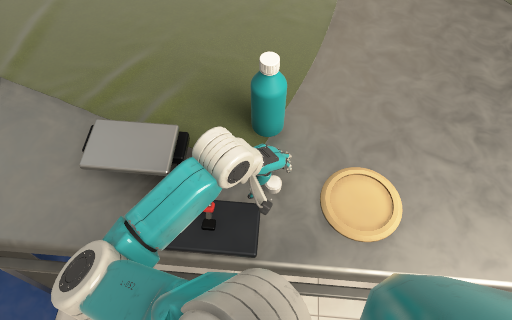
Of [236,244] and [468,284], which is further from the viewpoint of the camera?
[236,244]

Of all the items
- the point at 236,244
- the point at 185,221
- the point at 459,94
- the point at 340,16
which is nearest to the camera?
the point at 185,221

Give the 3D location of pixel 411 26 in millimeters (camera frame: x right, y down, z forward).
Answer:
(366, -314, 896)

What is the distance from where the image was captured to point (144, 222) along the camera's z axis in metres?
0.44

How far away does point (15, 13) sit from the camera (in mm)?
893

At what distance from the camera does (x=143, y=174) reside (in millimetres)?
676

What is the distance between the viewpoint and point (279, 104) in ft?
2.12

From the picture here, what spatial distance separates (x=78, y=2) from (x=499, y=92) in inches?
38.29

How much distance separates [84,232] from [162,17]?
0.53 m

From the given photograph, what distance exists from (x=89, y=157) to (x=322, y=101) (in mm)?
449

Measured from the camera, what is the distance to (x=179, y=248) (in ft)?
1.92

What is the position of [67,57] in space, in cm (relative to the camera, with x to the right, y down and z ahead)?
(-40.7, -22.1, 82.2)

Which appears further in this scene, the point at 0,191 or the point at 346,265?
the point at 0,191

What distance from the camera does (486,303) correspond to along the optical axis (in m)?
0.11

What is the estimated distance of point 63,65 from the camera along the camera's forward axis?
80.9cm

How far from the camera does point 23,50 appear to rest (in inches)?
32.32

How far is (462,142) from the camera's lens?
28.54 inches

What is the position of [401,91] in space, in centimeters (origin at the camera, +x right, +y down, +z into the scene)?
(30.2, -14.2, 79.0)

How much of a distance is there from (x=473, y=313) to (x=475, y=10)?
3.427 feet

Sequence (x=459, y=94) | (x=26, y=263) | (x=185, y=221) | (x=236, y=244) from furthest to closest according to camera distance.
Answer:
(x=459, y=94) → (x=26, y=263) → (x=236, y=244) → (x=185, y=221)

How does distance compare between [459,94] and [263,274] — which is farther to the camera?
[459,94]

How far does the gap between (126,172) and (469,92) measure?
0.70 metres

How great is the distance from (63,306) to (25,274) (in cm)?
82.8
